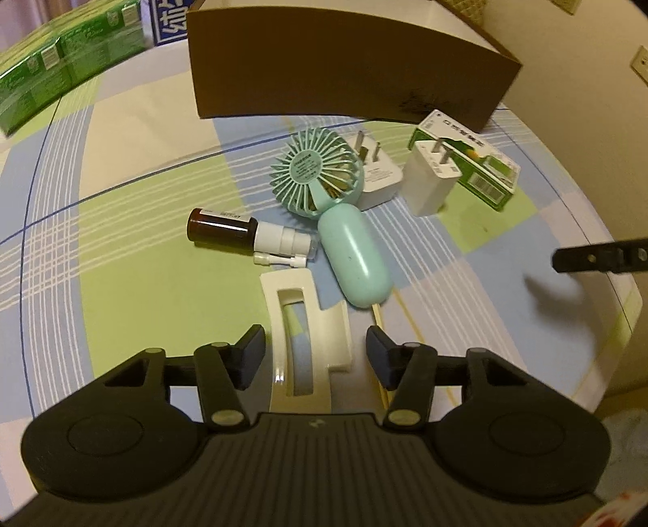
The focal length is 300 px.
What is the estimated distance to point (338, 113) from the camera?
0.953 feet

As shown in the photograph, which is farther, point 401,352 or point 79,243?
point 79,243

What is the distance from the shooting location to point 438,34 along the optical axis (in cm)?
20.3

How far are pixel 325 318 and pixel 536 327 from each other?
0.196m

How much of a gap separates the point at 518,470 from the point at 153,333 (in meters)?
0.199

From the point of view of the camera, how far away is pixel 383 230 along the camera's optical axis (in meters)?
0.234

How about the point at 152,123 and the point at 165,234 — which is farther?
the point at 152,123

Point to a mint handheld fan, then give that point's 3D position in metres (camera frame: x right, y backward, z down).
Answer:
(328, 211), at (0.008, -0.194, -0.031)

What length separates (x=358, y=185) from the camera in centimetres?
20.3

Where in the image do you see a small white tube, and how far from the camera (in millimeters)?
(280, 260), 204 millimeters

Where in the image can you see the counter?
[134, 284]

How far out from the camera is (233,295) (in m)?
0.194

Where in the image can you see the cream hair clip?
(302, 345)

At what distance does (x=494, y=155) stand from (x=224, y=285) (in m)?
0.280

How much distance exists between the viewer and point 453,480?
0.131 ft

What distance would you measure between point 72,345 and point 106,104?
29.0 centimetres

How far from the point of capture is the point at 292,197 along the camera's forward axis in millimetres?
199

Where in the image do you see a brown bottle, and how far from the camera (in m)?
(221,227), 0.191 m

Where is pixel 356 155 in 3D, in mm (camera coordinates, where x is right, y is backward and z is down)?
(27, -197, -70)

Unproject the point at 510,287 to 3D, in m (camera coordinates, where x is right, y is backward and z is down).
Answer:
(0.169, -0.224, 0.025)

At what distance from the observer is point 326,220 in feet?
0.633

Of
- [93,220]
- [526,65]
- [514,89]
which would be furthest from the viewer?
[514,89]
